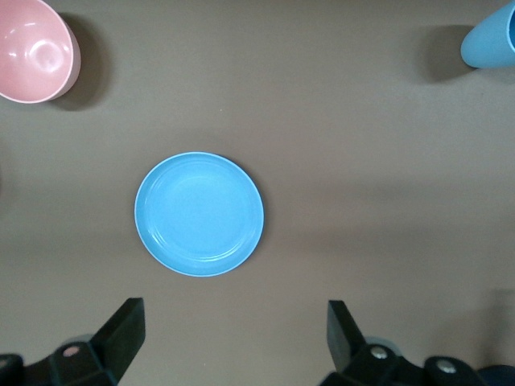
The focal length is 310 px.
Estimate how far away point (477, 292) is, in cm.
52.4
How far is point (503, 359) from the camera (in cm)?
55.0
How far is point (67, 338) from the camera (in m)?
0.552
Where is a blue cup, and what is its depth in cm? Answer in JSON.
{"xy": [487, 47], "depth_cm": 39.0}
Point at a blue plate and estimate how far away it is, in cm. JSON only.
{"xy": [199, 216], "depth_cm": 50.0}
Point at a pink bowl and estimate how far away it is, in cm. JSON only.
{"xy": [40, 54], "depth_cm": 44.7}
